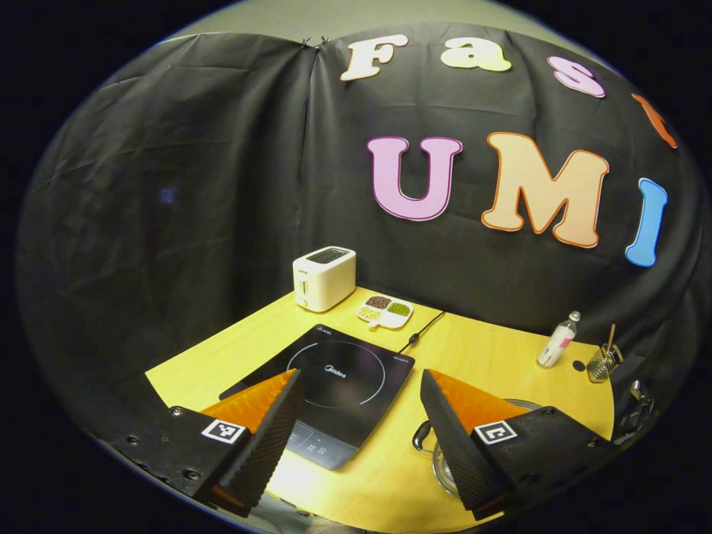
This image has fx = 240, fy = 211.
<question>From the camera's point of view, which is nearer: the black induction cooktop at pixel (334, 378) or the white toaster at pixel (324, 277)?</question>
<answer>the black induction cooktop</answer>
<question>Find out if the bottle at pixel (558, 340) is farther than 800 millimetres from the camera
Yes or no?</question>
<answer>no</answer>
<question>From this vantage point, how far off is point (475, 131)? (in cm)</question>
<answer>46.2 centimetres</answer>
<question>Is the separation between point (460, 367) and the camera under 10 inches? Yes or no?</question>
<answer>no</answer>
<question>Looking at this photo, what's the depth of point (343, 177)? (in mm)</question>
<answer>744 millimetres</answer>
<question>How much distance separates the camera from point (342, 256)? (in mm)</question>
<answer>742 millimetres</answer>
